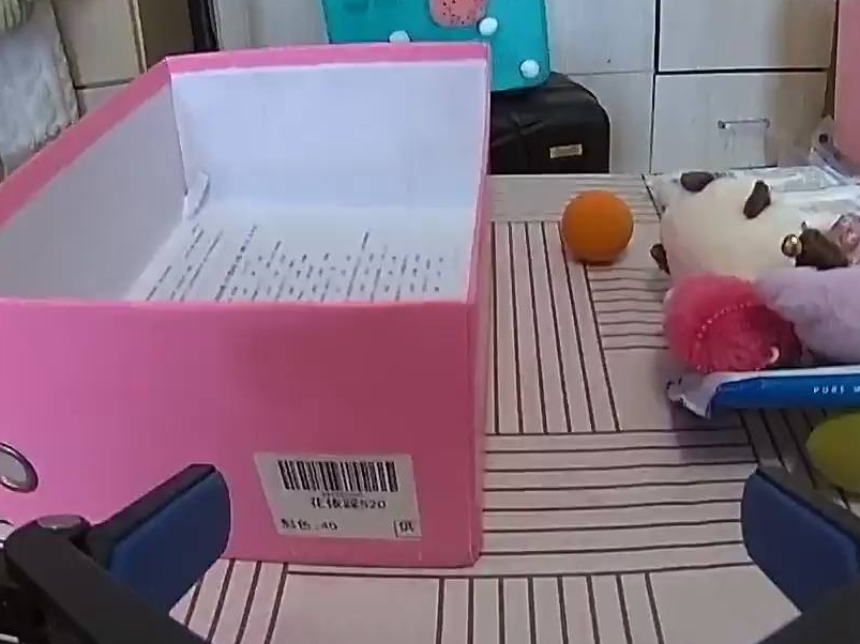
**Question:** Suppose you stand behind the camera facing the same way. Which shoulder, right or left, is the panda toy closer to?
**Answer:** right

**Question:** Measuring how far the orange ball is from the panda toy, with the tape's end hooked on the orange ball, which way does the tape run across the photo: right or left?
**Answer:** right

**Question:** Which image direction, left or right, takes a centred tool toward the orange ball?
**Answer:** right

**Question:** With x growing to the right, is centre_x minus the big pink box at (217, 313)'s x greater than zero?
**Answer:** yes

